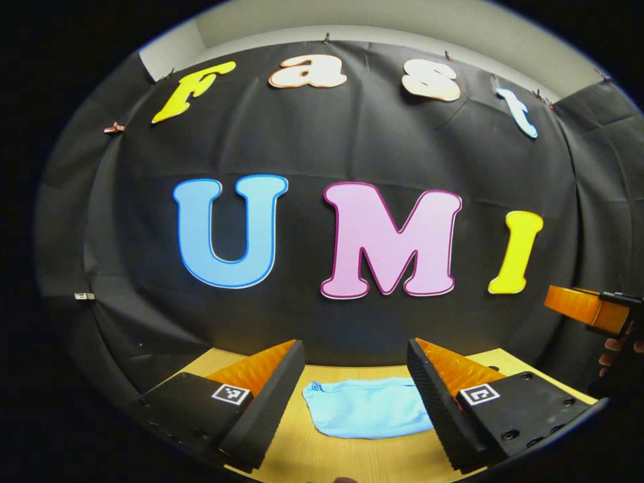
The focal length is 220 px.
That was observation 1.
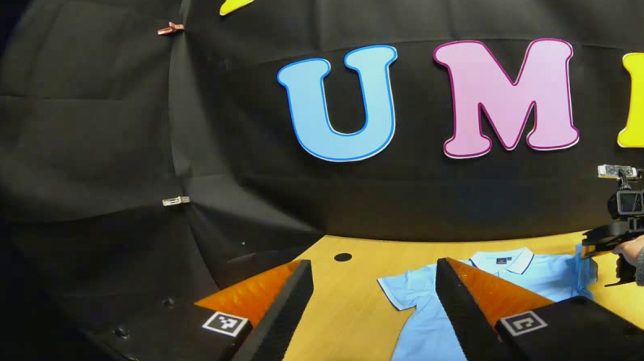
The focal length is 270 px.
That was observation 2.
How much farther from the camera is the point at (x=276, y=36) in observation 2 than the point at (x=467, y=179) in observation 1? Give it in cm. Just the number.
18.3
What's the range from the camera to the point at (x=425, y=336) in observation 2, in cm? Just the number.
36.3
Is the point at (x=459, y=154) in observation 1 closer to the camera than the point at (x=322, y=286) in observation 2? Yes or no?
Yes.
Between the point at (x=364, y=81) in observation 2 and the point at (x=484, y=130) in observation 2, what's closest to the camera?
point at (x=484, y=130) in observation 2
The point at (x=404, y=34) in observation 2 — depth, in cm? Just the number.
49.4
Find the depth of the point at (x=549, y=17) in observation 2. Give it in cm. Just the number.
30.6
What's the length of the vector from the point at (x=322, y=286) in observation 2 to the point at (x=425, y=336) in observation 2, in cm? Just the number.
29.6
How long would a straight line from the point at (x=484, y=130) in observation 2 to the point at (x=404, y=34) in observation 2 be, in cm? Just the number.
32.4
